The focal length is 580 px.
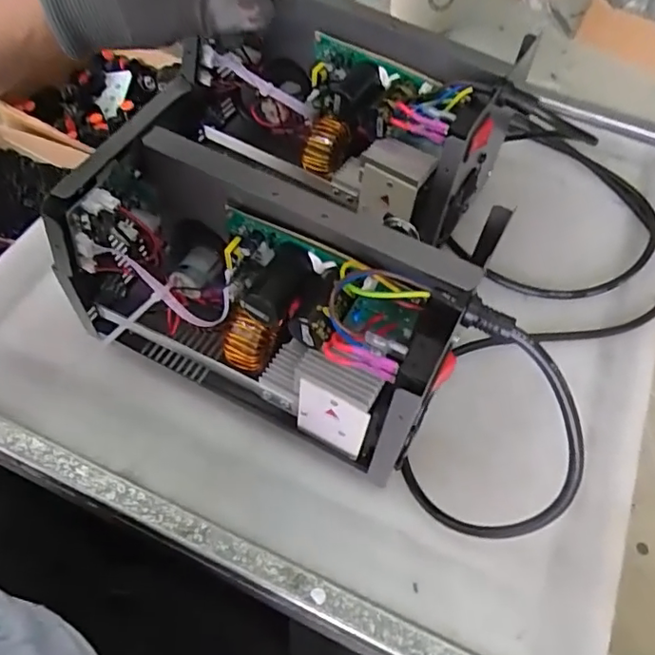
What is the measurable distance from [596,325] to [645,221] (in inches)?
5.80

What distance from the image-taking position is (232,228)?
0.407 meters

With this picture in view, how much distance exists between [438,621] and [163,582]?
23.8 centimetres

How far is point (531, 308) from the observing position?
0.536 m

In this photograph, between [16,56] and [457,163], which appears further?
[457,163]

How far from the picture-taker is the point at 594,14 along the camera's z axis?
2.572 feet

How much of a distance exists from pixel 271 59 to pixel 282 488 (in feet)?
1.298

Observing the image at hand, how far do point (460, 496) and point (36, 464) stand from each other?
1.074 feet

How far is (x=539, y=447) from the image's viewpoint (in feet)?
1.504

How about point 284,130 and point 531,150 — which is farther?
point 531,150

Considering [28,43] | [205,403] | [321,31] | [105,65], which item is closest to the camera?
[28,43]

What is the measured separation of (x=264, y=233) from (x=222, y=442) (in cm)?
16.9

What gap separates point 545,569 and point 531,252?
31.4 cm

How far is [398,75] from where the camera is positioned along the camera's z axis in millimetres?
492

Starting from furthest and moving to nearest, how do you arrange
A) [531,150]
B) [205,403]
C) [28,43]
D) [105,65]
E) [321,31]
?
[105,65] → [531,150] → [321,31] → [205,403] → [28,43]

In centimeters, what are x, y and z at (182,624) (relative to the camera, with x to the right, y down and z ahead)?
(-12.1, 24.7, 48.3)

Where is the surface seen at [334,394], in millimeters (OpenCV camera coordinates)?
(4, 43, 376)

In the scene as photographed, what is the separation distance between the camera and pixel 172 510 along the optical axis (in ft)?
1.383

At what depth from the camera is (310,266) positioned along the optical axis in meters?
0.392

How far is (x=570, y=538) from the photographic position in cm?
41.8

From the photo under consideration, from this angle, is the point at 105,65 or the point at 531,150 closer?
the point at 531,150

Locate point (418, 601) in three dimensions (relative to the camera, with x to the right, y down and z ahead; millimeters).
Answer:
(64, 192, 407)

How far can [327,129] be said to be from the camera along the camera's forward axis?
53.5 cm
